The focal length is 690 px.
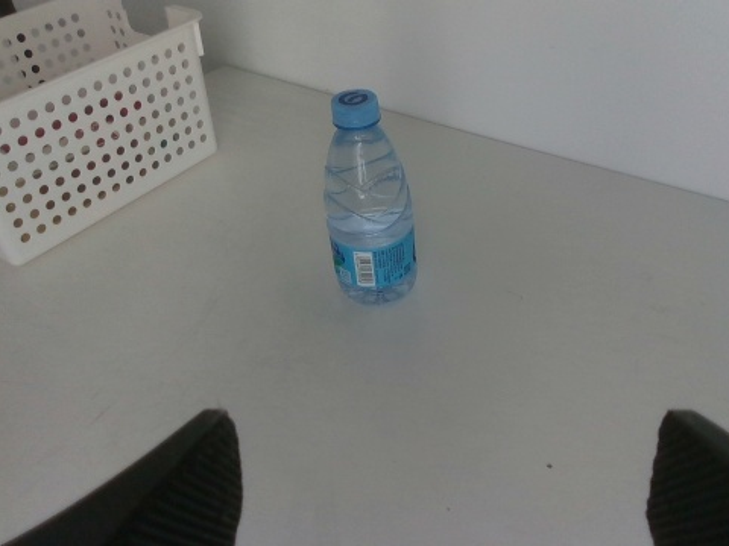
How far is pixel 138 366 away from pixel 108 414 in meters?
0.046

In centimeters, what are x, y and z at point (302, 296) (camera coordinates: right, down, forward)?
(-5.0, 1.9, 56.7)

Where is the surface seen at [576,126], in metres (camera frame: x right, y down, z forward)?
(0.208, -0.144, 0.664)

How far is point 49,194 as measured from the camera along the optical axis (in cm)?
62.0

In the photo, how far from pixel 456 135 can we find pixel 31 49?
1.493 feet

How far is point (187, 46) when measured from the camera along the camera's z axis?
2.209 feet

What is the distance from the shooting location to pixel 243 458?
0.450 metres

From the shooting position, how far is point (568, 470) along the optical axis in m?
0.417

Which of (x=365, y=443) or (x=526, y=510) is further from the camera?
(x=365, y=443)

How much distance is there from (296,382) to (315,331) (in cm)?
5.3

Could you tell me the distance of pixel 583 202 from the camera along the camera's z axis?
2.068ft

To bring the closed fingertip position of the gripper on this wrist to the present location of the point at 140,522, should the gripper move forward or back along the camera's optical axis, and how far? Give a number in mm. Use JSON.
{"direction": "back", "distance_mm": 35}

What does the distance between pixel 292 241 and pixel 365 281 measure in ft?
0.428

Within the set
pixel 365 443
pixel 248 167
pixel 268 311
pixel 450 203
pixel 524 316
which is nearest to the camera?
pixel 365 443

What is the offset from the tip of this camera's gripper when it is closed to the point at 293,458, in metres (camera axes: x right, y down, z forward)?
(-0.060, 0.088, 0.328)

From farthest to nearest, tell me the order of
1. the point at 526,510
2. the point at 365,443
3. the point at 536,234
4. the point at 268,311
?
1. the point at 536,234
2. the point at 268,311
3. the point at 365,443
4. the point at 526,510

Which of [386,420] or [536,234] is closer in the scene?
[386,420]

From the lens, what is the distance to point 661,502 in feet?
0.366

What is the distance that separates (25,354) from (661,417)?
46.5 centimetres

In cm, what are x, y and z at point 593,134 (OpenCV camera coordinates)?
(22.3, -13.6, 65.9)

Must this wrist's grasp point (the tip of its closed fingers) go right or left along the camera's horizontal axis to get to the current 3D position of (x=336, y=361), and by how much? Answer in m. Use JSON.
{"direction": "left", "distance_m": 0.035}

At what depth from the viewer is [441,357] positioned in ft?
1.639

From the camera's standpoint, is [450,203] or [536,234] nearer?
[536,234]

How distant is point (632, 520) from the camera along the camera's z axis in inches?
15.24

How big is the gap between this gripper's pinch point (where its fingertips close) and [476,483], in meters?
0.320

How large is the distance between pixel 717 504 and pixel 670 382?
402 mm

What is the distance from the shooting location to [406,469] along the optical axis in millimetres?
431
